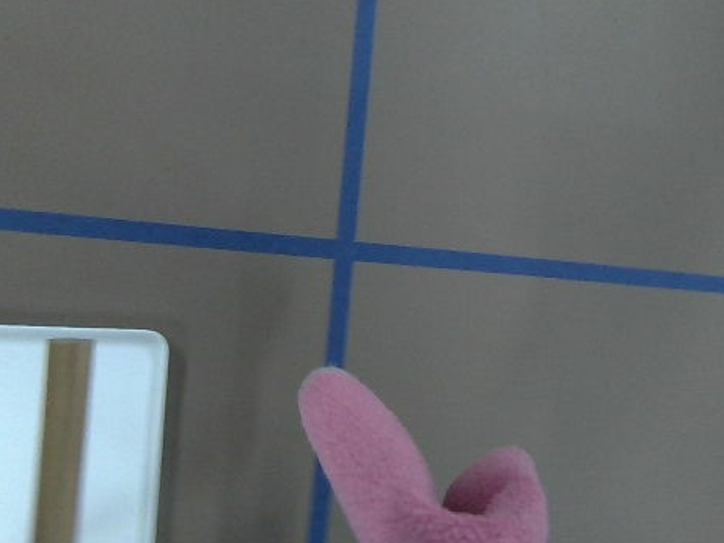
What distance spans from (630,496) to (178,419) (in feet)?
0.843

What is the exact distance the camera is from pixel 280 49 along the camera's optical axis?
0.374 m

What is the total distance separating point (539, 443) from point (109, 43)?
0.986 feet

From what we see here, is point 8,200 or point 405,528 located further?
point 8,200

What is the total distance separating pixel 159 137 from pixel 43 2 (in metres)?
0.078

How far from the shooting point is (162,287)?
36.0 centimetres

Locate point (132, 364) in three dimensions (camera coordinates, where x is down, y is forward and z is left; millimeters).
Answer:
(45, 354, 109)

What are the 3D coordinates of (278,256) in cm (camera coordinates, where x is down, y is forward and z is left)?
(-0.7, 37.1, 4.2)

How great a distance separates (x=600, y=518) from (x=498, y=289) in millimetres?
147

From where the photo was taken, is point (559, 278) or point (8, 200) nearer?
point (8, 200)

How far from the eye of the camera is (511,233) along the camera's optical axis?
397mm

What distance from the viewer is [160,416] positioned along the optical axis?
1.168 ft

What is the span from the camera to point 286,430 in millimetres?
370

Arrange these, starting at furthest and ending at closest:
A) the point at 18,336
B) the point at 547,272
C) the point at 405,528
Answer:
the point at 547,272
the point at 18,336
the point at 405,528

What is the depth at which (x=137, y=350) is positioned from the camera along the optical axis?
0.354 m

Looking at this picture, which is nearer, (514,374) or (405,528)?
(405,528)

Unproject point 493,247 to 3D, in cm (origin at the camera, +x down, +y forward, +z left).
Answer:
(-1.3, 39.5, -7.2)

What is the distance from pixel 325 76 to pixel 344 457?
25.6 cm

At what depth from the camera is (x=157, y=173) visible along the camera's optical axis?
1.183ft

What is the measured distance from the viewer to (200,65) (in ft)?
1.200

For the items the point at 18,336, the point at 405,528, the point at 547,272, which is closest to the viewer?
the point at 405,528

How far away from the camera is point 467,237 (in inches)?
15.44

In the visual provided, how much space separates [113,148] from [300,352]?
0.132 m
